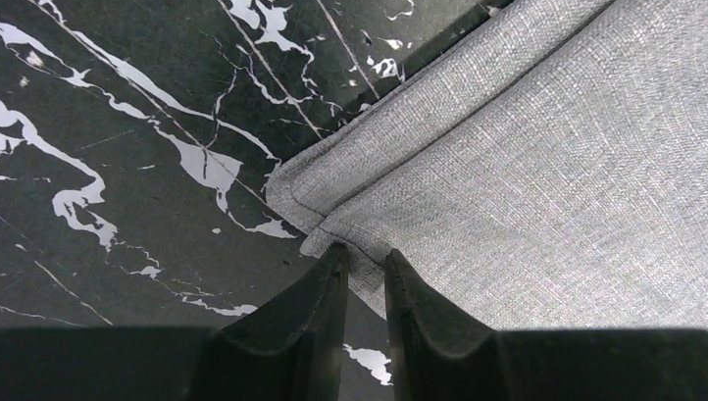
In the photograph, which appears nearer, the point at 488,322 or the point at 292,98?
the point at 292,98

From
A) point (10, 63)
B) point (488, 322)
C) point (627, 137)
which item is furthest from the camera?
point (488, 322)

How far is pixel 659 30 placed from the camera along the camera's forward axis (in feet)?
0.403

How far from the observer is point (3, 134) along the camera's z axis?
0.121 meters

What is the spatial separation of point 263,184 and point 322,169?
0.020 metres

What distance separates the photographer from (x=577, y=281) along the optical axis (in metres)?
0.171

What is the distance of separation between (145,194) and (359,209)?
0.222 ft

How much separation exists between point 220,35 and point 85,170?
0.058 m

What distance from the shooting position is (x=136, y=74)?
11.8cm

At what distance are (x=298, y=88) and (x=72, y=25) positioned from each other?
0.059 m

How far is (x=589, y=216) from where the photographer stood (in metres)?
0.154

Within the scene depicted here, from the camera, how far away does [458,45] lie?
123 mm

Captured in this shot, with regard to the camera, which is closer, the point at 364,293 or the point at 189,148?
the point at 189,148

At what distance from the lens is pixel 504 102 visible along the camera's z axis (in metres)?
0.129

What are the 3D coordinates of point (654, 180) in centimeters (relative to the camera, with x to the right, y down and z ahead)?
(11.1, -0.7, 15.0)

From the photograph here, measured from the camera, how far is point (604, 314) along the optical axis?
18.3 centimetres

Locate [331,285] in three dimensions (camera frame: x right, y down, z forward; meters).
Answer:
(-0.005, 0.021, 0.104)

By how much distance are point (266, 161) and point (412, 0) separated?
6.4 cm

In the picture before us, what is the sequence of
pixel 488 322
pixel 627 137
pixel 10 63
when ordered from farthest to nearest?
pixel 488 322 > pixel 627 137 > pixel 10 63

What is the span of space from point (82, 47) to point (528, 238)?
15.3cm

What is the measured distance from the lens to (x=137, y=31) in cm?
11.3

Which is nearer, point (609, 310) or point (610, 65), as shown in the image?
point (610, 65)

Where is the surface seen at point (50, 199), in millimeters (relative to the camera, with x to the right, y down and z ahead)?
(-92, 0, 132)
